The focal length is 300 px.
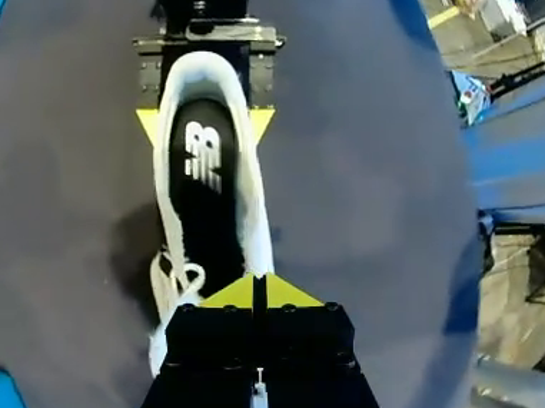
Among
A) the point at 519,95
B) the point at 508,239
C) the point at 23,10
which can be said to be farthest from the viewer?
the point at 508,239

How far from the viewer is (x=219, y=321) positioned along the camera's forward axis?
0.293 feet

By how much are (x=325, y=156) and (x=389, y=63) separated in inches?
6.45

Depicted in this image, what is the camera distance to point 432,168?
1.134 ft

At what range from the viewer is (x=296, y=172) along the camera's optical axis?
1.003 feet

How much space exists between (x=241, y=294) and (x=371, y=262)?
247mm

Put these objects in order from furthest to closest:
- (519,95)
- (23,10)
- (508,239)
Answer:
1. (508,239)
2. (519,95)
3. (23,10)

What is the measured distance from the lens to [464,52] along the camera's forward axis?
1.363 metres

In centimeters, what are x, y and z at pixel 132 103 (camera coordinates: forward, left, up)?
(27.1, 14.3, 9.8)

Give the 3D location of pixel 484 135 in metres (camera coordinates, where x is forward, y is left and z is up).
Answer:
(0.617, -0.540, 0.152)

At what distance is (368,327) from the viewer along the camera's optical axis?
1.037 ft

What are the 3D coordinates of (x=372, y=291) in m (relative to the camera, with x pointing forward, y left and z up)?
(0.319, -0.111, -0.101)

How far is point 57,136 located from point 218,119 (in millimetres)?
178

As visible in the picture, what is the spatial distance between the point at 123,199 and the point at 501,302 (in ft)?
6.225

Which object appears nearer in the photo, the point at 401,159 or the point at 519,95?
the point at 401,159

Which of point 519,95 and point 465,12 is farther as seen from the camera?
point 465,12

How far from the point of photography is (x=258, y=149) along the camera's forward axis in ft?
0.977

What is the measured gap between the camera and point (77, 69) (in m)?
0.257

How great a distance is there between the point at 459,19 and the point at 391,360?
201.7cm

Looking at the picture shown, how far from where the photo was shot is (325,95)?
1.040ft

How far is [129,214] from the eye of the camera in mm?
268

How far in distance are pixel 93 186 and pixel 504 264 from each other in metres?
1.858

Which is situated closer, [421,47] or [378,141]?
[378,141]
